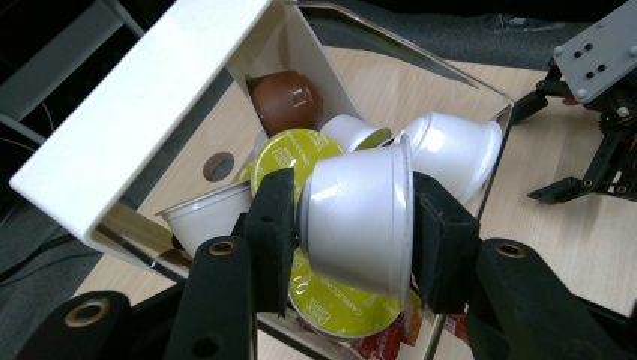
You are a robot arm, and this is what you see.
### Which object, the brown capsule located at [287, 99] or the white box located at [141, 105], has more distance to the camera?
The brown capsule, it's more distant.

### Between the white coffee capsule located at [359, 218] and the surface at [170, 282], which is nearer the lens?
The white coffee capsule located at [359, 218] is nearer.

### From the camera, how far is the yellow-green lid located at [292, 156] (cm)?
15.9 centimeters, roughly.

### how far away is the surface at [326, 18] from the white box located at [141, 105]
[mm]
~94 millimeters

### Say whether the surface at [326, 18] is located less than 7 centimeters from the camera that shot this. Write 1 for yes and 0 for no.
0

